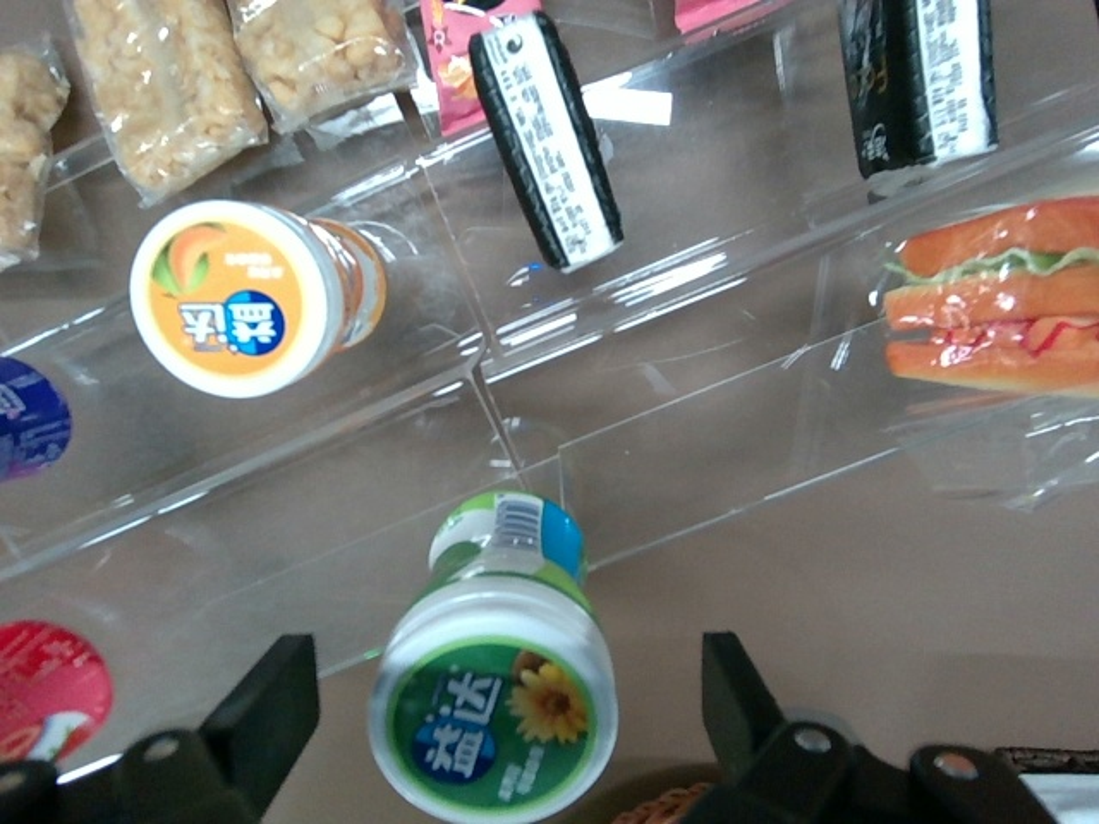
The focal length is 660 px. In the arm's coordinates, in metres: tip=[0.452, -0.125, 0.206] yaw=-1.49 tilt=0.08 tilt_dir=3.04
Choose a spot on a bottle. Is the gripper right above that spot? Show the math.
Bottle: pixel (493, 704)
Going straight down, the gripper lands at: (515, 640)
Error right in the image ≈ -0.003 m
Error up in the image ≈ -0.006 m
Image right, in the arm's axes = (cos(yaw), sin(yaw)) = (cos(-1.49), sin(-1.49)) = (0.081, -0.997)
Image up, in the arm's axes = (-sin(yaw), cos(yaw)) = (0.997, 0.081)
Move = error right × image right + error up × image up = -0.003 × (0.081, -0.997) + (-0.006) × (0.997, 0.081) = (-0.006, 0.003) m
New position = tip + move = (0.452, -0.125) + (-0.006, 0.003) = (0.446, -0.122) m
Distance to move = √((-0.006)² + 0.003²) = 0.007 m
Lined up (within 0.02 m)? 0.007 < 0.02, so yes
